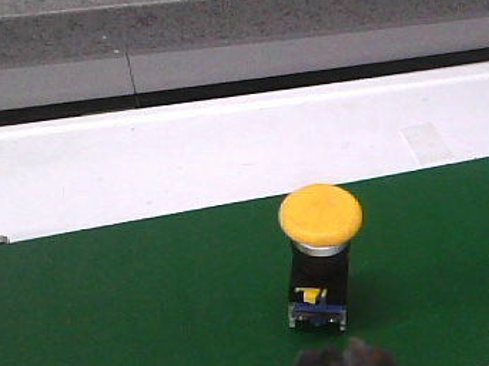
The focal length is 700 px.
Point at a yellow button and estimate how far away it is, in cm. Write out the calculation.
Location: (321, 215)
Edge pixels: (280, 215), (361, 215)
Apparent size = 361 - 280 = 81 px
Real size ~ 3.7 cm
Distance from the camera = focal length * real size / apparent size = 700 * 3.7 / 81 = 32.0 cm
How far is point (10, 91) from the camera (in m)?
0.561
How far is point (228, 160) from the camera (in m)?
0.555
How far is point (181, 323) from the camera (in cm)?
36.4
